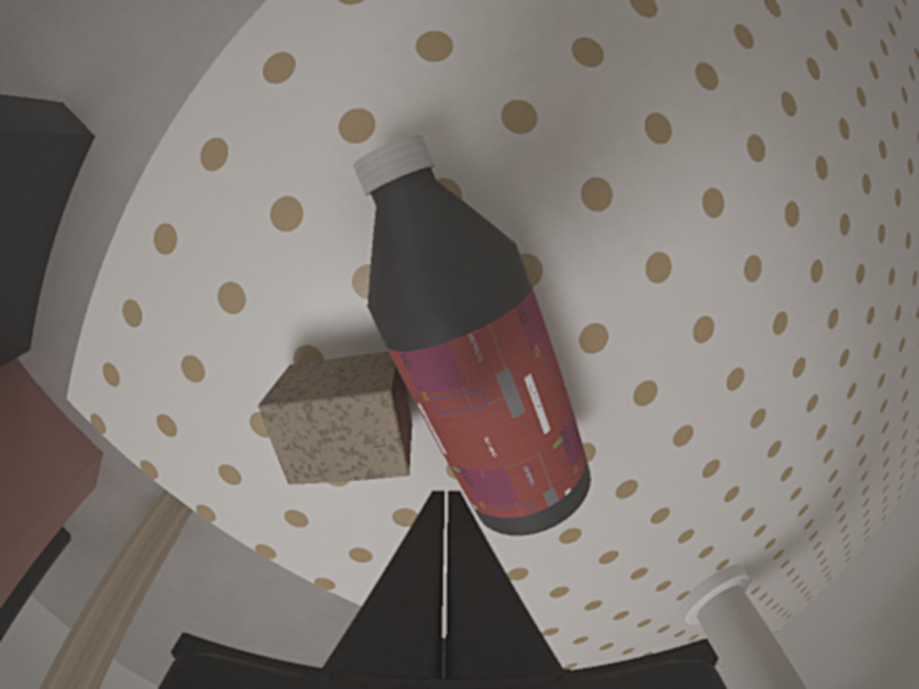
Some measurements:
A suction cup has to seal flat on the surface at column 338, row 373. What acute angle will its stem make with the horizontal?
About 0°
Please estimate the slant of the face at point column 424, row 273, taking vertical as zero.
About 60°
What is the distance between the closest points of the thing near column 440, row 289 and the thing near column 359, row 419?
About 0.4 cm
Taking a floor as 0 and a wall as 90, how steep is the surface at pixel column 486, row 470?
About 24°
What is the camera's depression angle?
About 70°
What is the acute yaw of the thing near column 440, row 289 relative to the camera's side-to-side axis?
About 68°
